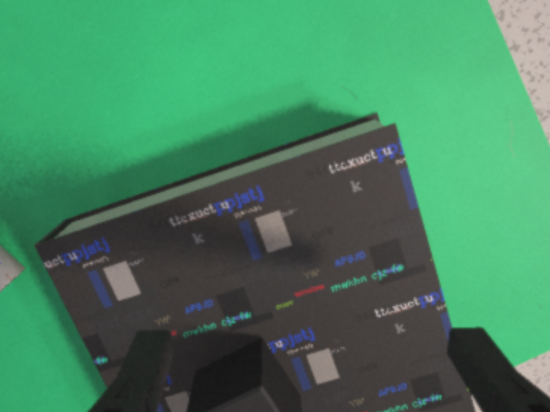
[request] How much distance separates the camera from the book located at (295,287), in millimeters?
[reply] 171mm
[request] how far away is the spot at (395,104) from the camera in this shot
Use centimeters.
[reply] 18.0cm
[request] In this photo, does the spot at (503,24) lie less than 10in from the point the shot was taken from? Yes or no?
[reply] Yes
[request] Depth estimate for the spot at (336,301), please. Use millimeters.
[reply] 172mm
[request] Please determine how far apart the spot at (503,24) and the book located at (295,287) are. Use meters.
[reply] 0.116m
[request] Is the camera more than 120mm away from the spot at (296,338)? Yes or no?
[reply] Yes
